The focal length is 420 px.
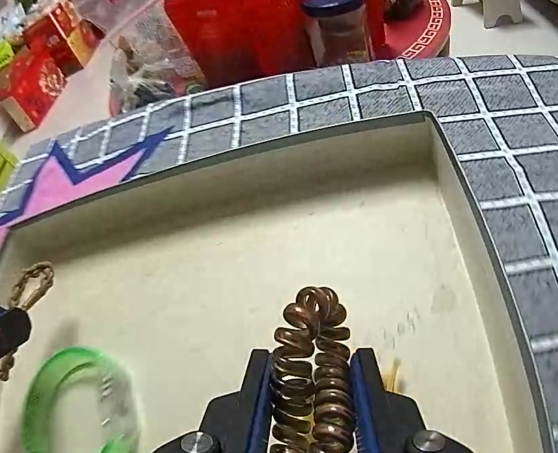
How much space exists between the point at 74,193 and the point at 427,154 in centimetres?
27.5

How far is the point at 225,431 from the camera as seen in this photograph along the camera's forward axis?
0.259 feet

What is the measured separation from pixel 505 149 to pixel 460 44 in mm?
1263

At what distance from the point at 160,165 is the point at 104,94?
1.777 m

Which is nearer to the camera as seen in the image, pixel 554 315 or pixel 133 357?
pixel 554 315

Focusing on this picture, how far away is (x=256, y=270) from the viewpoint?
0.691 ft

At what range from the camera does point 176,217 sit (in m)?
0.245

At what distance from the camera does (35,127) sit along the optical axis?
6.070ft

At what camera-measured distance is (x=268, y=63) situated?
0.602 m

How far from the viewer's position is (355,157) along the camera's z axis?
21.8 centimetres

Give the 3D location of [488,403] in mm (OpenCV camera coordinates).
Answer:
(81, 68, 138)

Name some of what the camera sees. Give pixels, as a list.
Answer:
- brown coil hair tie [311,393]

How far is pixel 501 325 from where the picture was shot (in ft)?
0.449

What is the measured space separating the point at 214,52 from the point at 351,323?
56.6 centimetres

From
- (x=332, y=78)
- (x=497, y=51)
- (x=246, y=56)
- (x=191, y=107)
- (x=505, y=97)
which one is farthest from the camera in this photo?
(x=497, y=51)

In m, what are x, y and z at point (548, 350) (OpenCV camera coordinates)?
(0.112, 0.050, 0.144)

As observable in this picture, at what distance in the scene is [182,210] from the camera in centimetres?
24.3
